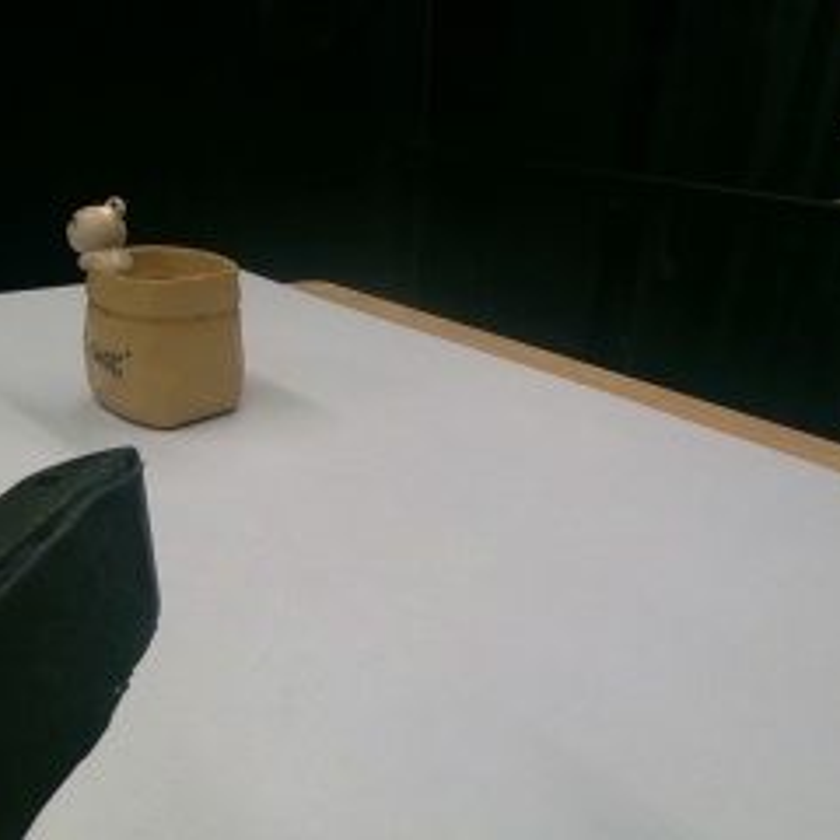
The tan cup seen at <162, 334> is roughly 7.4 centimetres across.
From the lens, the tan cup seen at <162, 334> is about 36.1 centimetres away.
